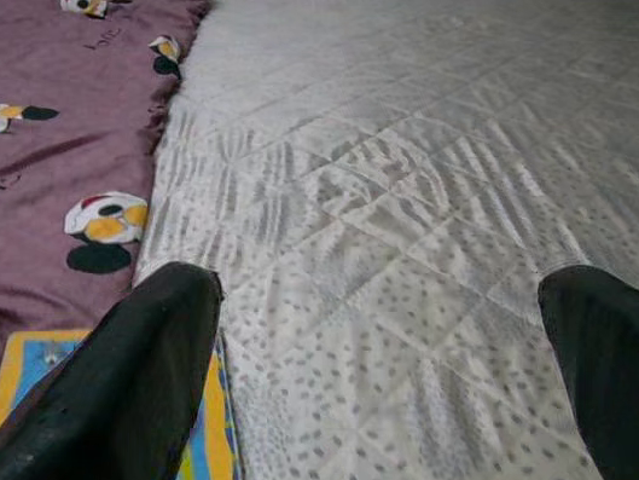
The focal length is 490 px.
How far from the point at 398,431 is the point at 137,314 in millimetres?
345

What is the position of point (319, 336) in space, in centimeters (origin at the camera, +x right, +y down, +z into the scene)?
(0.1, 8.9, 44.9)

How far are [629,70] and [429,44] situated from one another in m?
0.393

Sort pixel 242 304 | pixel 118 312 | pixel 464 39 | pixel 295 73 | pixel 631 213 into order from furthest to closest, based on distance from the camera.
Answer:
1. pixel 464 39
2. pixel 295 73
3. pixel 631 213
4. pixel 242 304
5. pixel 118 312

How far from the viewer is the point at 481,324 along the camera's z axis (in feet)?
1.486

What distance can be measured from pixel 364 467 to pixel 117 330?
0.332 metres

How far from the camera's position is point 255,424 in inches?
15.19

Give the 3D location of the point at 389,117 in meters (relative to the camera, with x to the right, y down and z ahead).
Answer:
(0.111, -0.191, 0.769)

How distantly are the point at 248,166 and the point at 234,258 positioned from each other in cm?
18.0

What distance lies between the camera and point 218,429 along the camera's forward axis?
376 mm

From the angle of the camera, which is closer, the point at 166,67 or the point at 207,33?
the point at 166,67

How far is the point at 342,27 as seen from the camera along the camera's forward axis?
3.582 ft

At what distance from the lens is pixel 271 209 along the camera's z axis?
0.594 meters

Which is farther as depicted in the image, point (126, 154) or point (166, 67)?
point (166, 67)

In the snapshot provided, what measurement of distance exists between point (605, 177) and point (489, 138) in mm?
167

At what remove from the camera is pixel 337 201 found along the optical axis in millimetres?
605

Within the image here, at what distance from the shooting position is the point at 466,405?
1.285 ft

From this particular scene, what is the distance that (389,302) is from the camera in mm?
477

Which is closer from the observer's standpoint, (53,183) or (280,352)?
(280,352)

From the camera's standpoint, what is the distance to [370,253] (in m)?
0.533

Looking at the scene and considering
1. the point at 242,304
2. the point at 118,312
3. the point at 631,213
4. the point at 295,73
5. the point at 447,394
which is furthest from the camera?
the point at 295,73

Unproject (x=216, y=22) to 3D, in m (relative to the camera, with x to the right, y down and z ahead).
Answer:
(-0.226, -0.481, 1.106)

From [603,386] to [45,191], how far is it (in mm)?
629
